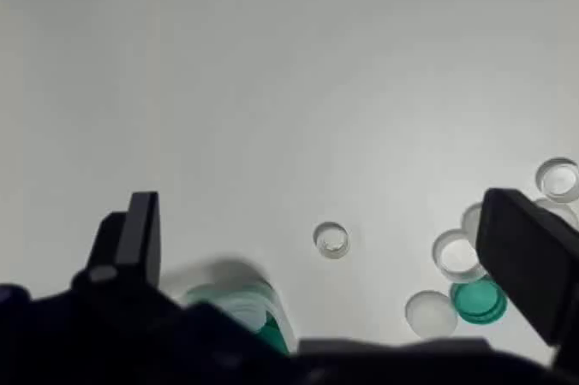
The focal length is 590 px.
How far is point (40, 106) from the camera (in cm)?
50.7
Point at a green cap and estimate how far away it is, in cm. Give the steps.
Pixel: (480, 301)
Endpoints: (473, 280), (485, 324)
Apparent size = √((485 - 473)² + (324 - 280)²) = 46 px
Actual size ≈ 4.0 cm
Distance from the camera = focal length × actual size / apparent size = 590 × 4.0 / 46 = 51.3 cm
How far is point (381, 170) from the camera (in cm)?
47.4
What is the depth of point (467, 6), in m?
0.435
